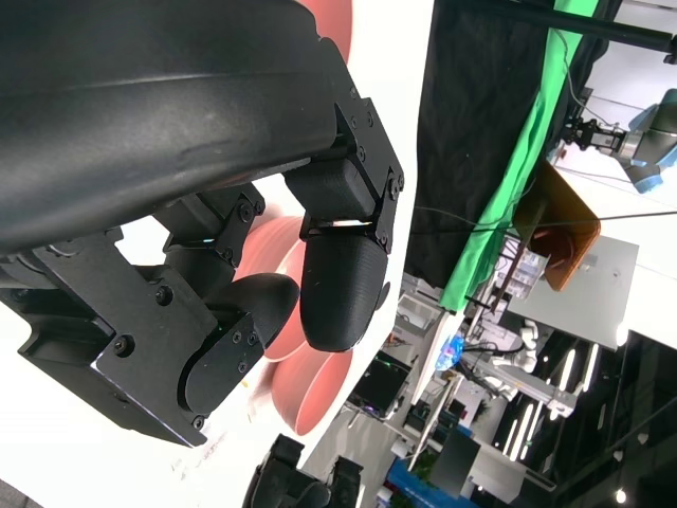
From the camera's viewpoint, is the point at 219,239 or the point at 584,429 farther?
the point at 584,429

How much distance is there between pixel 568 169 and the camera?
1792 millimetres

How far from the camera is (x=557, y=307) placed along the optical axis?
5.026ft

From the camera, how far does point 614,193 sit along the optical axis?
6.744ft

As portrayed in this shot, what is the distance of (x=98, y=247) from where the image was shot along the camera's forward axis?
0.068m

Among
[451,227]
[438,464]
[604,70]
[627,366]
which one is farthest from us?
[627,366]

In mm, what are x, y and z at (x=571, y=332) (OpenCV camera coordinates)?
(793, 274, 1452)

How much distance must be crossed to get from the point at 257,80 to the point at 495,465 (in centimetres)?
476.8

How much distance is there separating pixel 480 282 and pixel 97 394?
125.1cm

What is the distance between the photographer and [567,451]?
4.065m

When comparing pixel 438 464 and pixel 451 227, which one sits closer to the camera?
pixel 451 227

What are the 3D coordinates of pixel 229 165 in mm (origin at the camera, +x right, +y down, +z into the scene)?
(-19, -15, 70)

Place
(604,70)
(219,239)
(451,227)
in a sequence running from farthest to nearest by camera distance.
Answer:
(604,70), (451,227), (219,239)

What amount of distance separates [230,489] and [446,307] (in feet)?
2.830

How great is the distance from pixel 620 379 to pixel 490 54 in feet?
14.109

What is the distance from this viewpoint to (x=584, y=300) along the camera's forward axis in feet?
5.188

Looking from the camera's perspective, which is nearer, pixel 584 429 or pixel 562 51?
pixel 562 51

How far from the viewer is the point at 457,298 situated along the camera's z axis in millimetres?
1179

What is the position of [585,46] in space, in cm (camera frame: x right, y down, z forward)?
(54.4, -47.0, 93.6)

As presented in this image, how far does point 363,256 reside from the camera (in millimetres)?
116

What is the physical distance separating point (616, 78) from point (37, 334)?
7.318 feet

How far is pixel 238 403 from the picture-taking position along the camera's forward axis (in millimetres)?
413

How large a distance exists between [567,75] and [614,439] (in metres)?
3.947
